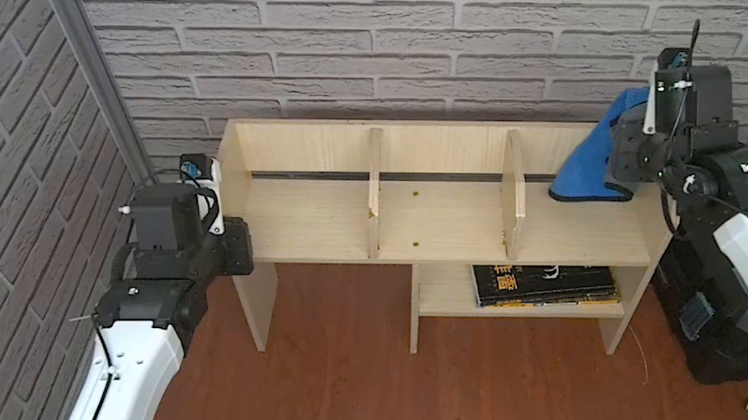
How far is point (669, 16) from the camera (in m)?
0.977
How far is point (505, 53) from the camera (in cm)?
103.4
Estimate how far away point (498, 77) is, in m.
1.065
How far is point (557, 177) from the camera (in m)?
0.847
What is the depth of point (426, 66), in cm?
105.2
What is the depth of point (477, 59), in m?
1.039
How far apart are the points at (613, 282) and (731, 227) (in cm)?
40.3
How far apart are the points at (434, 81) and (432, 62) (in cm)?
3.8
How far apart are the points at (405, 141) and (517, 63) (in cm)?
33.9
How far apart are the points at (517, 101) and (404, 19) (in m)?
0.261
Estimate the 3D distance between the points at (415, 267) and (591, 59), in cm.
51.5
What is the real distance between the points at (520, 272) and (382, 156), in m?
0.277
